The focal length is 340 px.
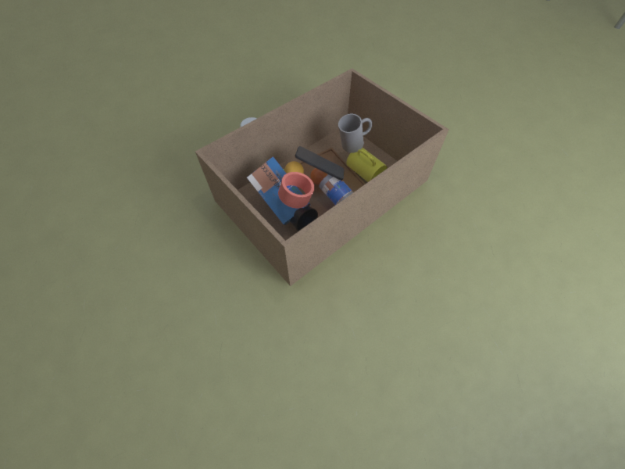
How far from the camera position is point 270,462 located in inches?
28.65

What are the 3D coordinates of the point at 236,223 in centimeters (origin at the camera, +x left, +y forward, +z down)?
(23.7, 104.6, -3.3)

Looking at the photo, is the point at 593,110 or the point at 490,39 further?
the point at 490,39

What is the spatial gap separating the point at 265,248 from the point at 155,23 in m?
1.530

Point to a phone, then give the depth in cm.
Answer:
(319,162), 101.3 cm

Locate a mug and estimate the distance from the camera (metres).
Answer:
(366,164), 1.089 metres

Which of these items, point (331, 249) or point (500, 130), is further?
point (500, 130)

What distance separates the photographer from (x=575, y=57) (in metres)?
1.546

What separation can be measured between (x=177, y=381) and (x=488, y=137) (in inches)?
51.26

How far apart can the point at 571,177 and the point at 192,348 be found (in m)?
1.329

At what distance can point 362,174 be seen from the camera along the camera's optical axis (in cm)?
110.6

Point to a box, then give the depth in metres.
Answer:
(269, 188), 0.988 metres

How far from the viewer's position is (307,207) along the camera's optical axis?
3.214 feet

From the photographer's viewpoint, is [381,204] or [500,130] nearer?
[381,204]

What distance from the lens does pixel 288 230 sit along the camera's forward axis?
1043mm

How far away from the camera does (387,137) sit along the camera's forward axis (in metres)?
1.166

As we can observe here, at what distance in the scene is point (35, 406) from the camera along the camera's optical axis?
2.581 feet

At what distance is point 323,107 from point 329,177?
29.5 cm

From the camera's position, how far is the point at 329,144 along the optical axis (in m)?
1.245

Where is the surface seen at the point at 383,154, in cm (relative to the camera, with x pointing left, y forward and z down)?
(-25.6, 121.6, -29.0)
